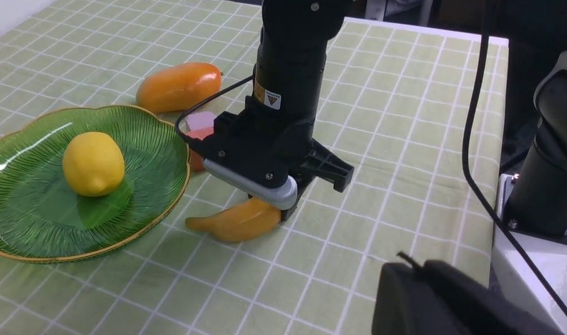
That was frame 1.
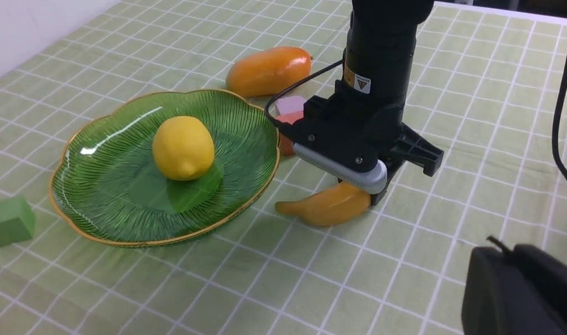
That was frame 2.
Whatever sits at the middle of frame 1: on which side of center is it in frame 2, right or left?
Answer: Right.
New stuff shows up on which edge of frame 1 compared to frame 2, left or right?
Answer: Right.
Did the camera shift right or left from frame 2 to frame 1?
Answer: Right.
